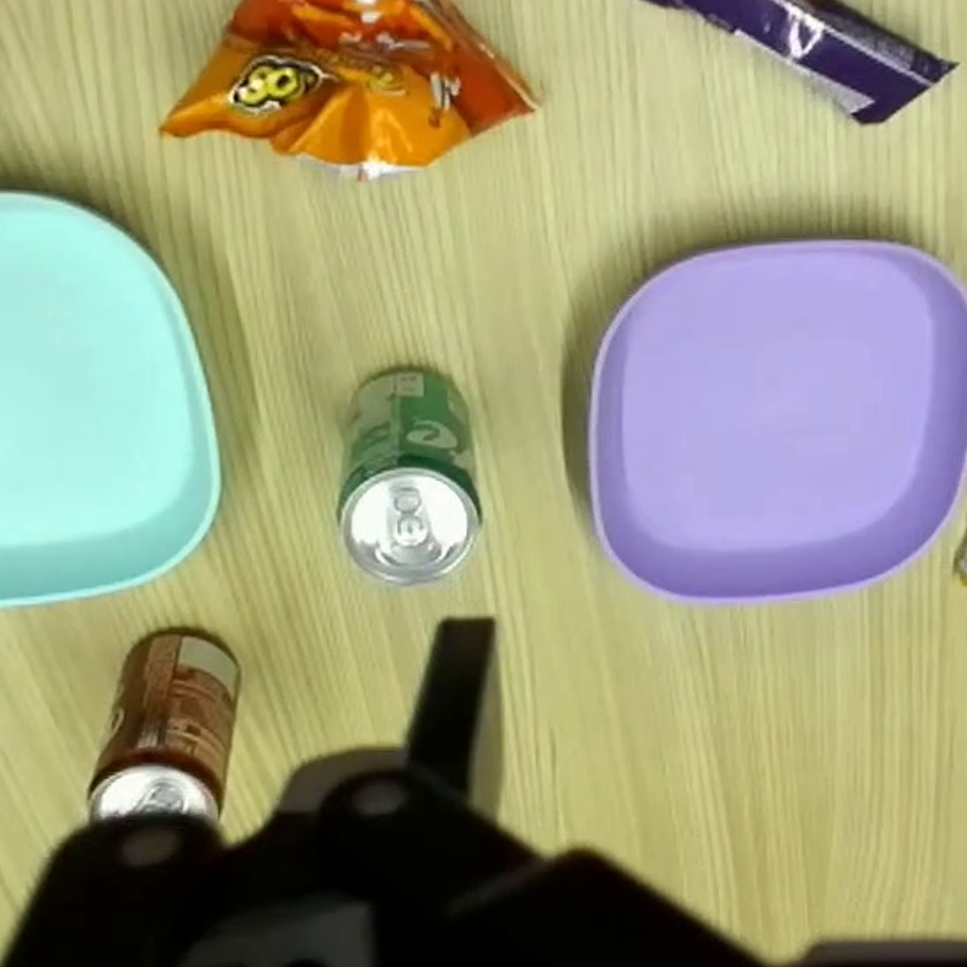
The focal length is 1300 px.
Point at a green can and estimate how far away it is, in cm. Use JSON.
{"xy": [408, 433], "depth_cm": 51.9}
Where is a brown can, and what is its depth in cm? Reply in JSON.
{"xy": [176, 699], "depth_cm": 58.7}
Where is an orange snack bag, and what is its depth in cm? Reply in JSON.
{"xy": [345, 41], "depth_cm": 46.6}
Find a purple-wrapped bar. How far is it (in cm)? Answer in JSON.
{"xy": [776, 11], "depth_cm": 51.2}
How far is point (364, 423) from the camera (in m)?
0.538
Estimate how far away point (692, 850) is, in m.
0.762
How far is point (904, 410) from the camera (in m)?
0.632
